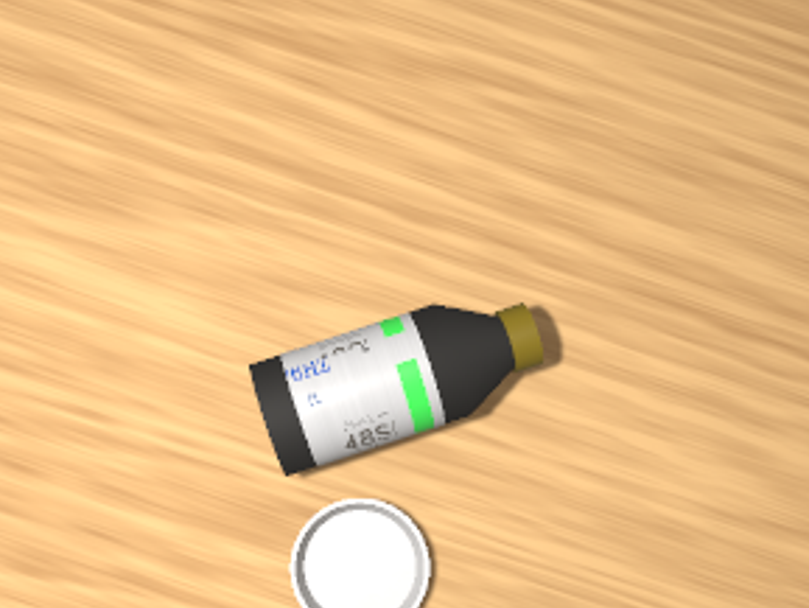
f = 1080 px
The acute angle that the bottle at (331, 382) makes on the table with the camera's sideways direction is 18 deg.
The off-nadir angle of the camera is 9 deg.
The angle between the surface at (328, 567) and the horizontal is 0 deg.
